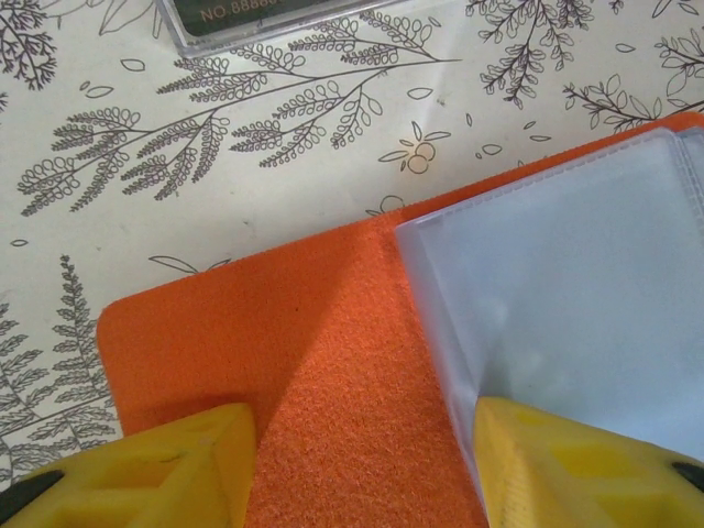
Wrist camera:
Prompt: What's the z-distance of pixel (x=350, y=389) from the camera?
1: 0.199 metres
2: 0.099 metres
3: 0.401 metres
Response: 2

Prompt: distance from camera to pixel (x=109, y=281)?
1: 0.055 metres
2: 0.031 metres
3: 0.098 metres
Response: 3

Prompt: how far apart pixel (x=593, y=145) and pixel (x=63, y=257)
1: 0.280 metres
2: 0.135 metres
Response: 2

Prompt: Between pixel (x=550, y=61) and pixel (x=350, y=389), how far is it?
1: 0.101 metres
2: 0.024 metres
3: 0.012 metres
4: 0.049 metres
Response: 1

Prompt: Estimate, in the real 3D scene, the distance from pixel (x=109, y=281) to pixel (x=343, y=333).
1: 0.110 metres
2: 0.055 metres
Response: 2

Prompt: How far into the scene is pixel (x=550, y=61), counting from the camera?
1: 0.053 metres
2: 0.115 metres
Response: 2

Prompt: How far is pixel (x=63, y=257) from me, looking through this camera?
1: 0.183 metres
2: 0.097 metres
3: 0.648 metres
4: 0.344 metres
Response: 2

